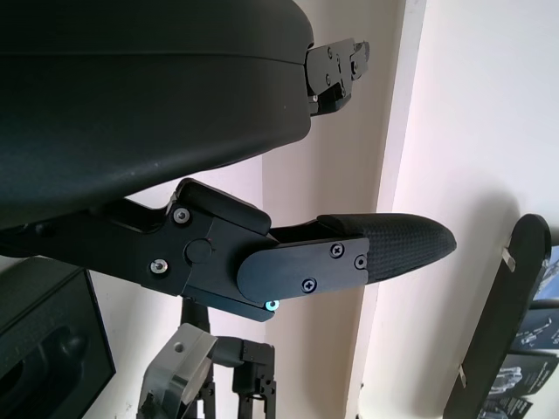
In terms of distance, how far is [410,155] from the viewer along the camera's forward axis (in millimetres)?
705

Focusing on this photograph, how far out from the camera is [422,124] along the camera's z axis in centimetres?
67.4

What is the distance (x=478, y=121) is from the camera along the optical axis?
0.669 metres

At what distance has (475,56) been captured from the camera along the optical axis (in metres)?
0.614

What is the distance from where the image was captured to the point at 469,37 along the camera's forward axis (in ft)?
1.972
